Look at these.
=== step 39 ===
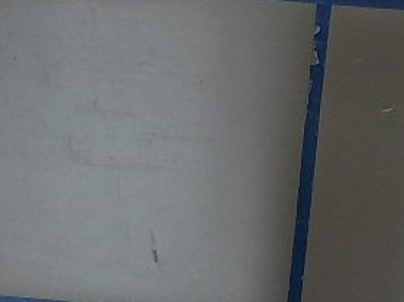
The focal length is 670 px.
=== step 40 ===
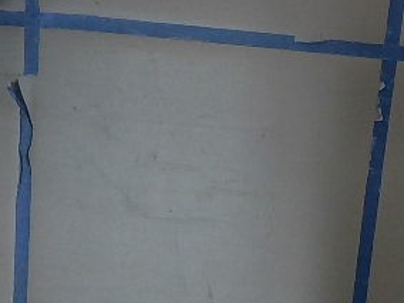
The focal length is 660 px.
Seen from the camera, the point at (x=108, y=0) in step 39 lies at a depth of 44.9 cm.
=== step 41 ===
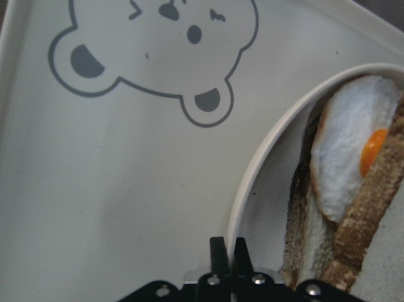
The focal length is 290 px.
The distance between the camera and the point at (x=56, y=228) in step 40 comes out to 47.4 cm.
